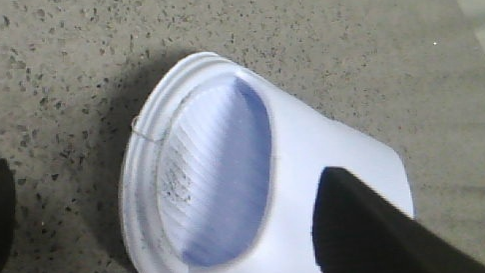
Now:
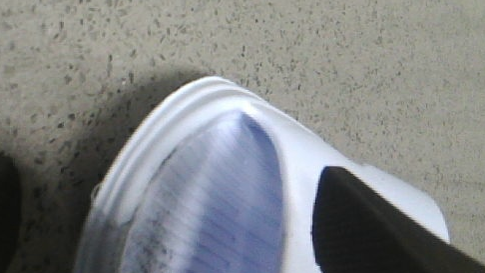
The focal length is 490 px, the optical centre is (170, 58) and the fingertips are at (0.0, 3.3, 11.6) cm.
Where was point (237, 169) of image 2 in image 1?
[233, 127]
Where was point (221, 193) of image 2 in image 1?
[223, 141]
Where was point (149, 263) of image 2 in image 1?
[174, 182]
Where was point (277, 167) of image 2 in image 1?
[268, 127]
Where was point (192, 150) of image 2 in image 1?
[198, 103]
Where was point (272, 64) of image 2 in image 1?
[256, 50]
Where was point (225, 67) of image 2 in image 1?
[219, 50]
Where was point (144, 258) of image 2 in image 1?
[170, 177]
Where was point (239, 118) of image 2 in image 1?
[233, 84]
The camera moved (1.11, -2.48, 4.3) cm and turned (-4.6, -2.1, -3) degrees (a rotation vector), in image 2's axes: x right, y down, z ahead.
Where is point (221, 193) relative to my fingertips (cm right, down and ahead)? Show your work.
Same point in image 1: (223, 141)
Lens distortion: small
Corrected for the turn = (223, 141) rotated by (4.6, 2.1, 3) degrees = (237, 104)
Shift in y = 104 - 193 = -89 px
Pixels from centre = 104 - 58 = 46 px
Depth = (focal length * move down - pixels from centre * move ahead) / shift = (490 * (-2.48) - 46 * 4.3) / (-89) = (-1215.2 - 197.8) / (-89) = -1413 / (-89) = 15.9 cm
Right of the camera = (x - centre x) * depth / focal length = (221 - 170) * 15.9 / 490 = 1.7 cm
Down from the camera = (y - centre y) * depth / focal length = (193 - 58) * 15.9 / 490 = 4.4 cm
From the fingertips = (right, down, depth) - fingertips = (1.7, 4.4, 15.9) - (0.0, 3.3, 11.6) = (1.7, 1.1, 4.3) cm
Between the fingers? no
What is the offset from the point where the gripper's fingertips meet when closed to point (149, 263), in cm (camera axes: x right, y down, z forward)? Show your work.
Same point in image 1: (174, 182)
Lens distortion: small
Corrected for the turn = (174, 182) rotated by (4.6, 2.1, 3) degrees = (186, 141)
Shift in y = 141 - 263 = -122 px
Pixels from centre = 141 - 58 = 83 px
Depth = (focal length * move down - pixels from centre * move ahead) / shift = (490 * (-2.48) - 83 * 4.3) / (-122) = (-1215.2 - 356.9) / (-122) = -1572.1 / (-122) = 12.9 cm
Right of the camera = (x - centre x) * depth / focal length = (149 - 170) * 12.9 / 490 = -0.6 cm
Down from the camera = (y - centre y) * depth / focal length = (263 - 58) * 12.9 / 490 = 5.4 cm
From the fingertips = (right, down, depth) - fingertips = (-0.6, 5.4, 12.9) - (0.0, 3.3, 11.6) = (-0.6, 2.1, 1.3) cm
Between the fingers? no
